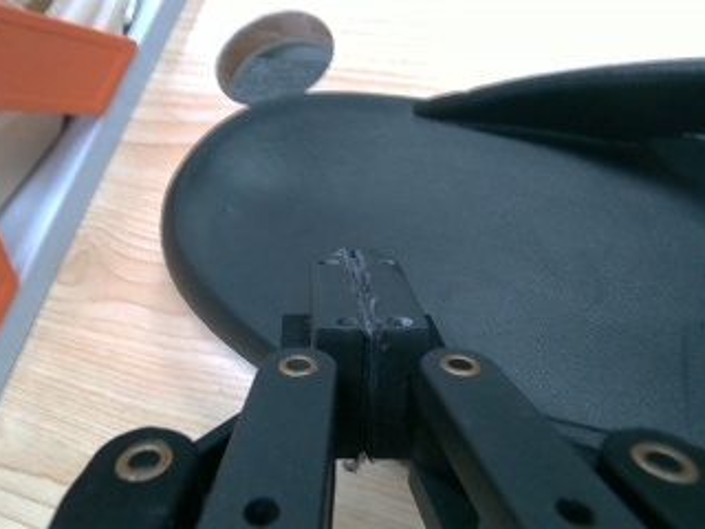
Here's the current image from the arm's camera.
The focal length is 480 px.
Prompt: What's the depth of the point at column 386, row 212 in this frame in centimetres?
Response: 15.0

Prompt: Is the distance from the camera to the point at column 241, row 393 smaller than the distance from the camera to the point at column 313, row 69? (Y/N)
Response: Y

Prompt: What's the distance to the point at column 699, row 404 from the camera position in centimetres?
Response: 9.9

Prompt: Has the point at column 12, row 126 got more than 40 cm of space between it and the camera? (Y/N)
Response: N

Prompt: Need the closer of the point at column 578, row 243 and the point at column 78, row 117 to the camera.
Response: point at column 578, row 243

